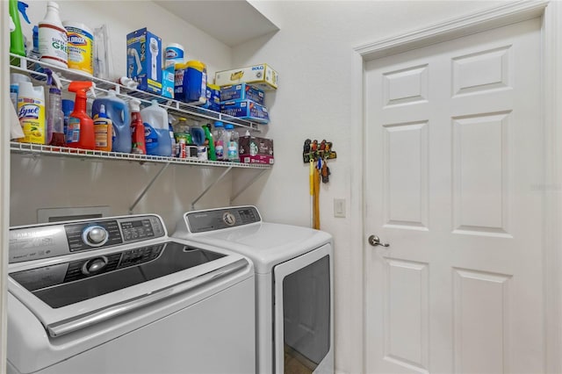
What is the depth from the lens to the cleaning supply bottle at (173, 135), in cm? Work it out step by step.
Edges: (170, 114), (175, 157)
True size across the view ≈ 23.2 cm
Size in pixels = sqrt((175 - 170)^2 + (157 - 114)^2) = 43 px
Focal length ≈ 290 px
Depth = focal length * true size / size in pixels = 290 * 23.2 / 43 = 156.5 cm
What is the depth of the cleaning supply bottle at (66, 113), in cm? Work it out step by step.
Edges: (64, 99), (65, 134)
True size across the view ≈ 14.6 cm
Size in pixels = sqrt((65 - 64)^2 + (134 - 99)^2) = 35 px
Depth = focal length * true size / size in pixels = 290 * 14.6 / 35 = 121.0 cm
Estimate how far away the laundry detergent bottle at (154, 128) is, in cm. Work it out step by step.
Edges: (152, 100), (160, 156)
True size across the view ≈ 27.7 cm
Size in pixels = sqrt((160 - 152)^2 + (156 - 100)^2) = 57 px
Depth = focal length * true size / size in pixels = 290 * 27.7 / 57 = 140.9 cm
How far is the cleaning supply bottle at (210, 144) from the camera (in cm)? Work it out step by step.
Edges: (206, 124), (212, 160)
True size across the view ≈ 22.9 cm
Size in pixels = sqrt((212 - 206)^2 + (160 - 124)^2) = 36 px
Depth = focal length * true size / size in pixels = 290 * 22.9 / 36 = 184.5 cm
